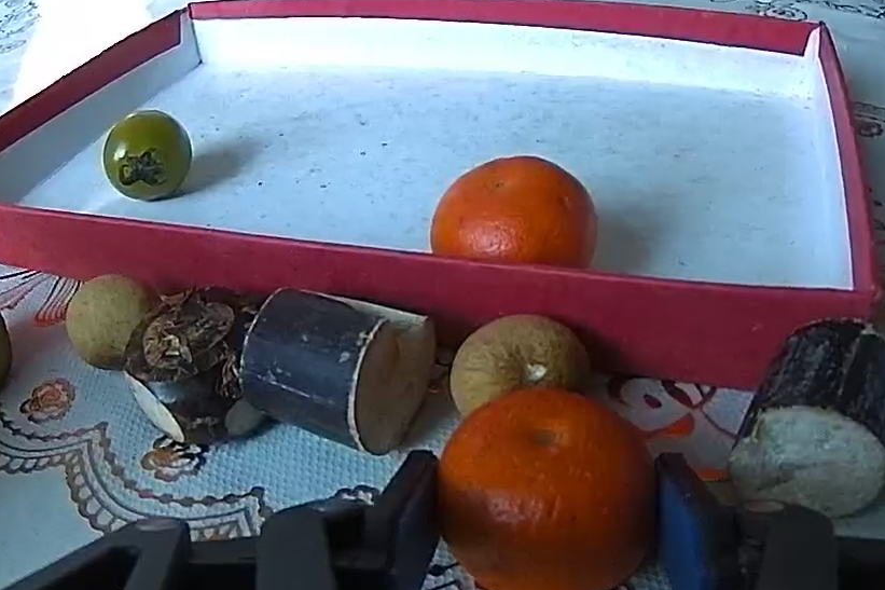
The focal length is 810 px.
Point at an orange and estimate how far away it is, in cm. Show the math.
Location: (541, 476)
Edge pixels: (439, 496), (653, 496)
Size in pixels = 653 - 439 = 214 px
Physical size: about 3.4 cm
Depth = focal length * physical size / size in pixels = 810 * 3.4 / 214 = 12.9 cm
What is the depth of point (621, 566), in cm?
12.2
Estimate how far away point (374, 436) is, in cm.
17.0
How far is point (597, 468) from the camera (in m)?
0.12
